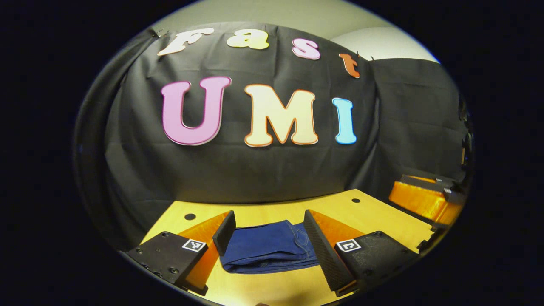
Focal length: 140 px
the surface at column 219, row 225 z-depth ... 8.0 centimeters
distance camera to the surface at column 212, row 233 ... 6.6 centimeters
